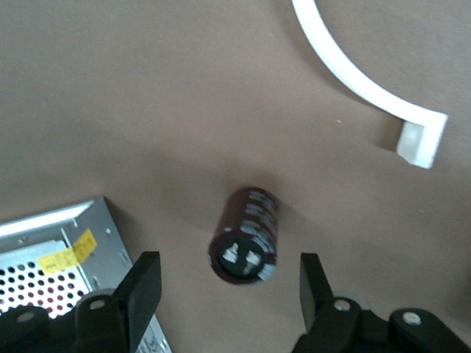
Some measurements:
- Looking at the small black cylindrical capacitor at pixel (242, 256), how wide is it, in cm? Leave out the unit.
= 2.8
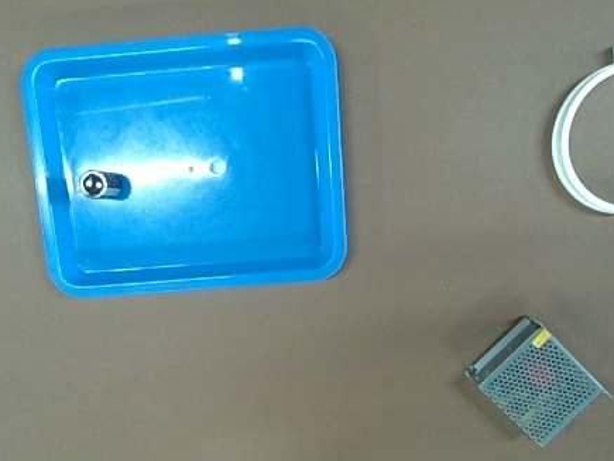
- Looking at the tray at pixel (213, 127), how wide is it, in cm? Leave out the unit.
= 33.2
